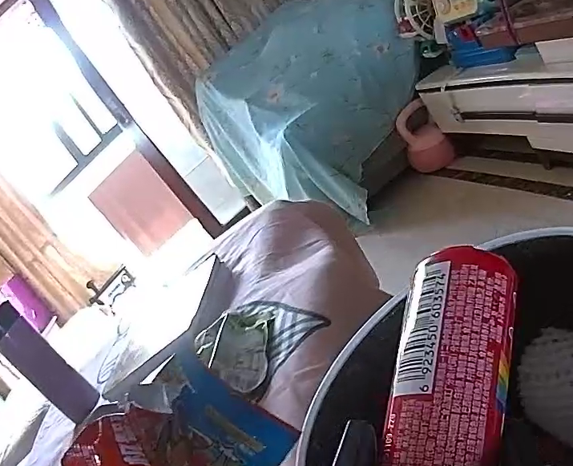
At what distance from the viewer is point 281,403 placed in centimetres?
30.8

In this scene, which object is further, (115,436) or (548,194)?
(548,194)

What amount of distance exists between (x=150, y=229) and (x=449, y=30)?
295.1 cm

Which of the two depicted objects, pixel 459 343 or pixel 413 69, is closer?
pixel 459 343

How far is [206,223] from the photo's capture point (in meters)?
2.799

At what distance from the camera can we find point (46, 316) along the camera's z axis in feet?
12.055

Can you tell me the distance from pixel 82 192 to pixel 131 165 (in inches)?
18.79

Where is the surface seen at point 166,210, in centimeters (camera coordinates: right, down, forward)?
(-95.5, -19.2, 381.7)

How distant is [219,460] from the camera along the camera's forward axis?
0.531 feet

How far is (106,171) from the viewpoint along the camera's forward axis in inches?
149.92

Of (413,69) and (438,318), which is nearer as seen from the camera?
(438,318)

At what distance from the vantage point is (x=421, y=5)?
1.488 meters

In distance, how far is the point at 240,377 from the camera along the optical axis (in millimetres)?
357

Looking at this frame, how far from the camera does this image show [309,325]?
0.376 metres

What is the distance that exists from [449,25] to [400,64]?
26.0 cm

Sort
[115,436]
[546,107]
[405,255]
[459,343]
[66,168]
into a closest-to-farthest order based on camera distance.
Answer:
[459,343] → [115,436] → [546,107] → [405,255] → [66,168]

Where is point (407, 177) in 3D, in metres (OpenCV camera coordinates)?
(0.449, -0.213, 1.824)

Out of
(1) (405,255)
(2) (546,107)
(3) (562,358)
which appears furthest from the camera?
(1) (405,255)

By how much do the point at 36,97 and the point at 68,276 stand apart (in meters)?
1.442

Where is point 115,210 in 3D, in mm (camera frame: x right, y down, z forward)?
(-1383, -211, 3784)

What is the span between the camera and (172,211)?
12.540 ft

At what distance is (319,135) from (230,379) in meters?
1.369

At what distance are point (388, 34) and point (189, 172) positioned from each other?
1.475m
